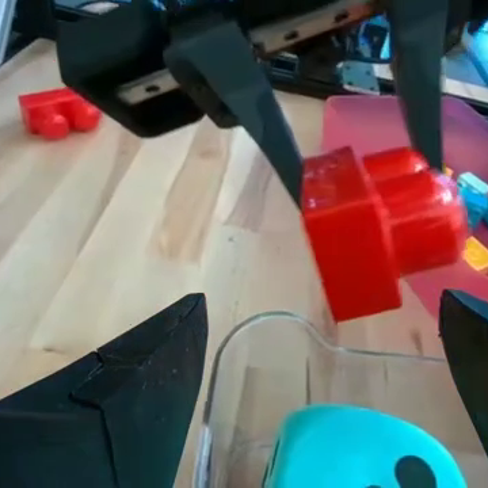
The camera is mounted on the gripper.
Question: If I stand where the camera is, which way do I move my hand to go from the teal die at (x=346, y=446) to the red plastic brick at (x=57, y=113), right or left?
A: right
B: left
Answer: B

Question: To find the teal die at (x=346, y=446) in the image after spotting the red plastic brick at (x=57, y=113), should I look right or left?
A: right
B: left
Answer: A

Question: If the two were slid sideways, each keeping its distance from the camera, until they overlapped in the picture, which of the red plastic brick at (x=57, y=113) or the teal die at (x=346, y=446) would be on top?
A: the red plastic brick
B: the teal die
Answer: B

